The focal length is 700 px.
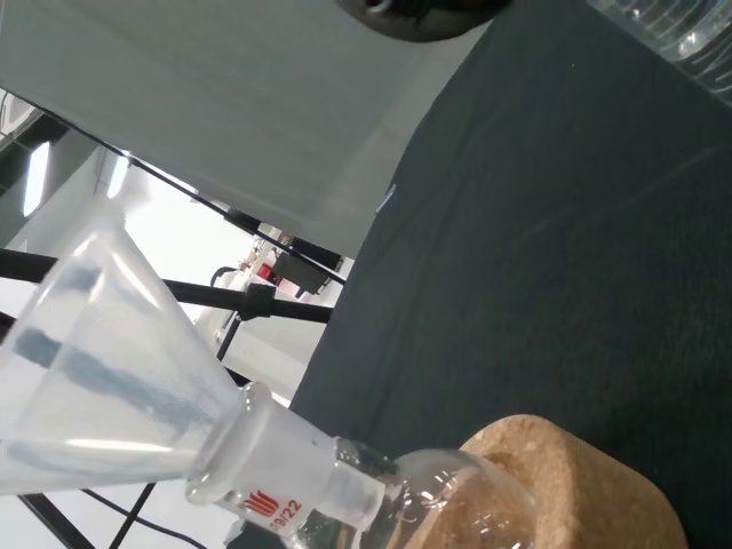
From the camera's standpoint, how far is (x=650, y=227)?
22.4 centimetres

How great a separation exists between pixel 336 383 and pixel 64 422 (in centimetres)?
40.5

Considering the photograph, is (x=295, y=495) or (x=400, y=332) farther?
(x=400, y=332)

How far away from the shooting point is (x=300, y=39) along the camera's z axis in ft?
5.465

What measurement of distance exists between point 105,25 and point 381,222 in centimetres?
129.8

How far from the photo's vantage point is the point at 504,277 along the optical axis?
1.042 feet

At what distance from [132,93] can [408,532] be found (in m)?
1.967

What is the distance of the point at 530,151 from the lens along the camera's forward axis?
0.390 meters

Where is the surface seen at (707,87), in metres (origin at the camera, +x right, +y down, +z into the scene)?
(0.067, -0.037, 0.139)

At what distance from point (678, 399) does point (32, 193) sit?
581.8 cm

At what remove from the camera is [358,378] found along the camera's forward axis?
1.530 feet

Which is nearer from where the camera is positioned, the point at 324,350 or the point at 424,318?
the point at 424,318

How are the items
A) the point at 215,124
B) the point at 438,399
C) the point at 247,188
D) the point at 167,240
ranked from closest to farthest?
the point at 438,399, the point at 215,124, the point at 247,188, the point at 167,240

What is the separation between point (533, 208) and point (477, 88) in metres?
0.355

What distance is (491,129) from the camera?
510 millimetres

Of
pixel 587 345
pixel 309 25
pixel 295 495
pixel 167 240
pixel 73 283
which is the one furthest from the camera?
pixel 167 240

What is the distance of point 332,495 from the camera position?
0.144m

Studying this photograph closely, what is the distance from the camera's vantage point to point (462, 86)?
2.476 ft

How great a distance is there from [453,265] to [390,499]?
0.866 feet

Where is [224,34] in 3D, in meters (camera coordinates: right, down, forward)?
(-0.346, -0.580, 1.690)

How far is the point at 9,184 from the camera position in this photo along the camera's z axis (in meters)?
5.257

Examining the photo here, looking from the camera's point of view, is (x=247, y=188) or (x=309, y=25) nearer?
(x=309, y=25)

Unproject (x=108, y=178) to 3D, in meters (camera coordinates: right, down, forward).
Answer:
(-2.009, -0.747, 5.422)
